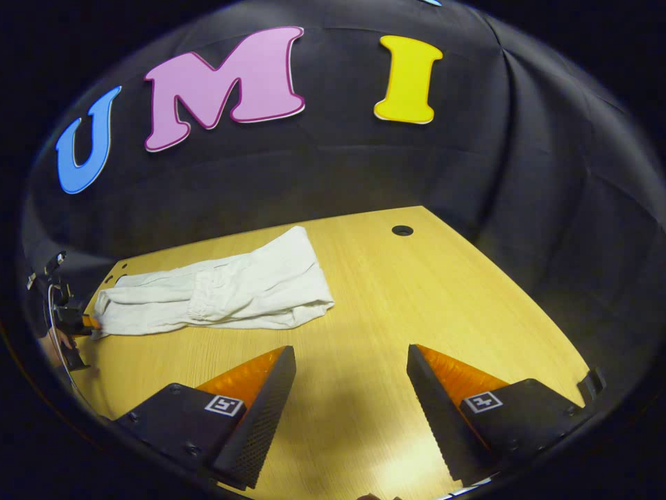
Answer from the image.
what depth is the point at (346,182) at
Measure in m.

~0.558 m

closer to camera: the point at (397,323) or the point at (501,257)?

The point at (397,323)

What's the z-distance of the point at (205,202) from the camera, in m?

~0.493 m

